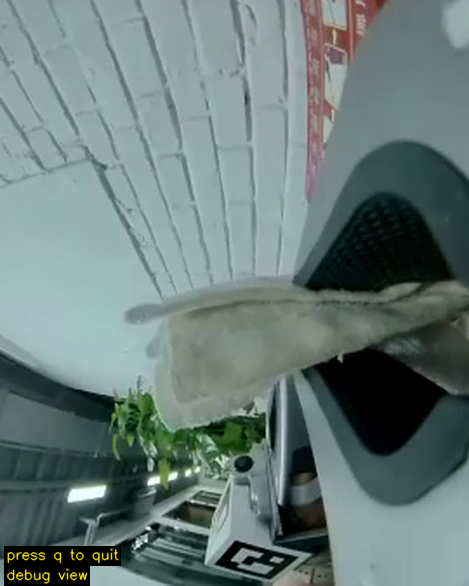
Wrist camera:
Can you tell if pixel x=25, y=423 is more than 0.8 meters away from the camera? Yes.
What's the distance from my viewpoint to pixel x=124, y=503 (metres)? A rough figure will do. 4.1 meters.
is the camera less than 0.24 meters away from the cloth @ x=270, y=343 Yes.
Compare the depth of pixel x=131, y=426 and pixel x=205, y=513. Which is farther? My answer is pixel x=205, y=513.
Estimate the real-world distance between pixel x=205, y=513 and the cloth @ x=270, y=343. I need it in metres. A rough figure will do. They're about 6.1 meters apart.
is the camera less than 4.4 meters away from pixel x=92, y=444 Yes.
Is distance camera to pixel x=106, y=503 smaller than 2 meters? No.
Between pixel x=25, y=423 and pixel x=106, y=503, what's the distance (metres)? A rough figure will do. Approximately 3.0 meters.
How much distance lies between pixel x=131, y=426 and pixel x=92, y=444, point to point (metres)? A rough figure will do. Roughly 2.7 meters in a straight line.
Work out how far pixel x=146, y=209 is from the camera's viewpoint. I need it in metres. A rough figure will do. 0.6 meters, roughly.
